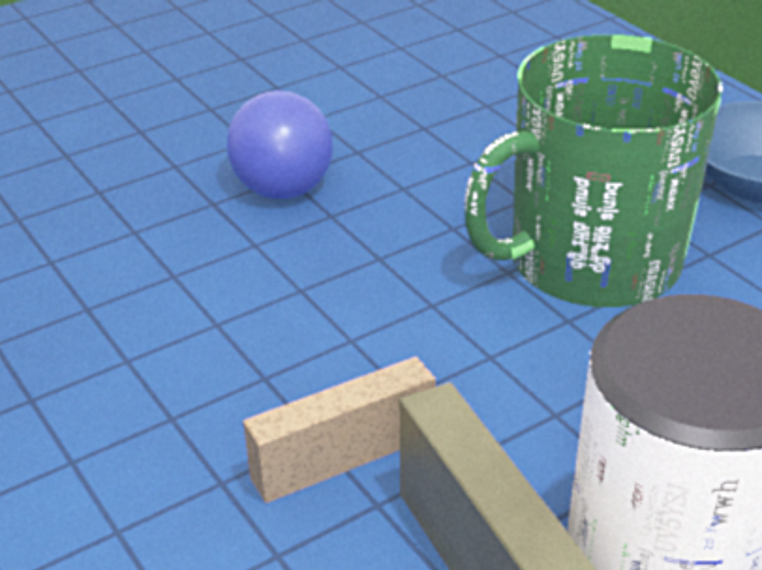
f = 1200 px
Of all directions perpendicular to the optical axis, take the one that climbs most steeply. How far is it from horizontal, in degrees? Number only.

52

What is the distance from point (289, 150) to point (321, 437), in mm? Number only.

195

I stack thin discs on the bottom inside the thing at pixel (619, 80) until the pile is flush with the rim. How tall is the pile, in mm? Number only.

89

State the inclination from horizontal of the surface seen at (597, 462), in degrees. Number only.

90

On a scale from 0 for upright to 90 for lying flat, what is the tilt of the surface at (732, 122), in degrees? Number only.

35

